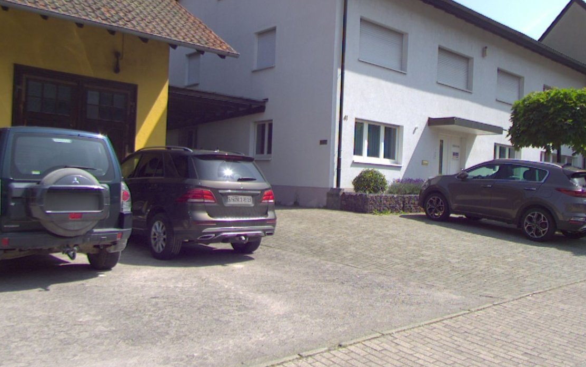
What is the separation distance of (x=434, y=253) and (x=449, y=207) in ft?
14.0

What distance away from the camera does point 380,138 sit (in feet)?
53.1

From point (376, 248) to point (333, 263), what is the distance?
125 centimetres

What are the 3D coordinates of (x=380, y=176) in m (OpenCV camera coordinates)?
(2.43, -0.19, 14.42)

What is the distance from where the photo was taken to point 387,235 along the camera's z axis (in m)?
10.4

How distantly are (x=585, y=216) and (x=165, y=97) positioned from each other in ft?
33.5

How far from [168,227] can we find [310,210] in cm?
608

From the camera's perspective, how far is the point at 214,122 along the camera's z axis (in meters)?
19.2

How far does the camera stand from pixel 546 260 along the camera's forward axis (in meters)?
8.86

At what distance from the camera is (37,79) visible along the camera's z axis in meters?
11.7

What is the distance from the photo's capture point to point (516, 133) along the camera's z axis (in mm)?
14022

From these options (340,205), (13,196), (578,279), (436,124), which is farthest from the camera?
(436,124)

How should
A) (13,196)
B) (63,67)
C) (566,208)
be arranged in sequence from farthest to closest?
(63,67), (566,208), (13,196)

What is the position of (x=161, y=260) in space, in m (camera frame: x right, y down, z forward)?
(-2.05, 1.15, 8.15)

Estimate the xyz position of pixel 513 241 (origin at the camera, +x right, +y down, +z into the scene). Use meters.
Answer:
(4.41, 1.12, 10.44)

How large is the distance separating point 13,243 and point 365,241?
6100 millimetres

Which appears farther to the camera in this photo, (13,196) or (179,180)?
(179,180)

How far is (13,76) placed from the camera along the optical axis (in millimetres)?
11391

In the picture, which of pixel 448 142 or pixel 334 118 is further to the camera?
pixel 448 142

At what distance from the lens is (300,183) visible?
15.5m

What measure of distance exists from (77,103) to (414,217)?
8.55m

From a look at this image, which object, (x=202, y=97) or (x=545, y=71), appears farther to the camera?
(x=545, y=71)

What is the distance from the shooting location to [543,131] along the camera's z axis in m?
13.2
